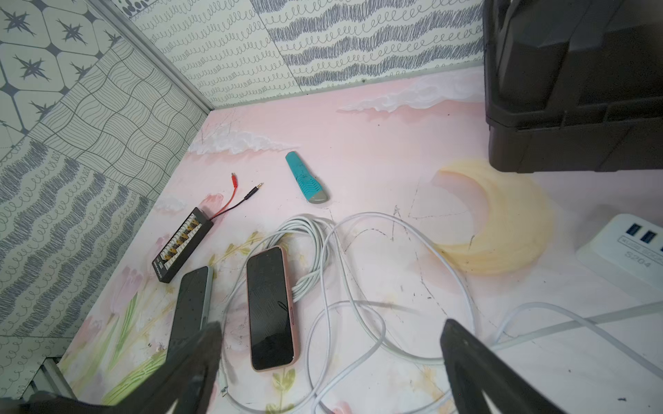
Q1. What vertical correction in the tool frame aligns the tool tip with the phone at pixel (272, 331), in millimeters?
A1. It's 199 mm down in the gripper's frame.

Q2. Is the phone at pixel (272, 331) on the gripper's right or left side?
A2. Confirmed: left.

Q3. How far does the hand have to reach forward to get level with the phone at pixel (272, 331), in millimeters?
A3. Close to 145 mm.

